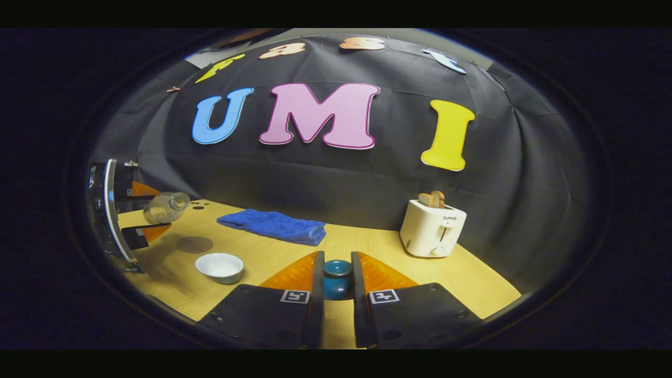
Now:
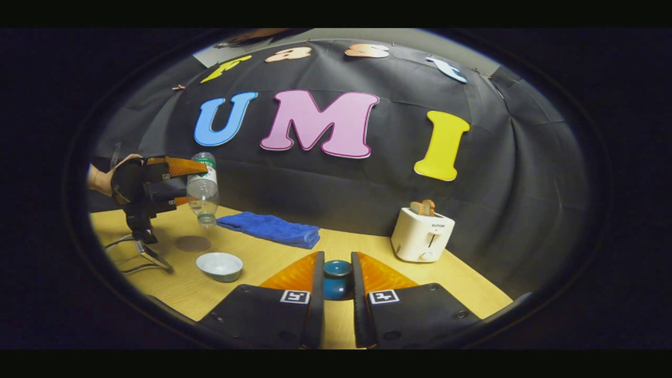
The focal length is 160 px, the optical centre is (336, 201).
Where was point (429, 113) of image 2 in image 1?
[433, 102]
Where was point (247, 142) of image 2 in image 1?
[246, 138]
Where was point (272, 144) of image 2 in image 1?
[271, 138]
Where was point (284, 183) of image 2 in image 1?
[286, 178]
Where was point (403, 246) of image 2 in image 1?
[413, 240]
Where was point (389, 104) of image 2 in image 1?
[390, 94]
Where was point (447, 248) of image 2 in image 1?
[459, 241]
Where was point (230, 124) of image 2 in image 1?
[227, 120]
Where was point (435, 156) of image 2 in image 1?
[442, 145]
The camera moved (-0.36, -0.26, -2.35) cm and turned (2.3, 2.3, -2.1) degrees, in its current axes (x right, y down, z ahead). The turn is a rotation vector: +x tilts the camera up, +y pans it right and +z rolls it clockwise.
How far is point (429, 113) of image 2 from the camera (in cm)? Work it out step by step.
Same point in image 1: (433, 102)
Lens distortion: too large to triangulate
Estimated depth ~ 39.4 cm
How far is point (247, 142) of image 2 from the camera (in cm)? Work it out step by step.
Same point in image 1: (246, 138)
Lens distortion: too large to triangulate
Estimated depth ~ 47.9 cm
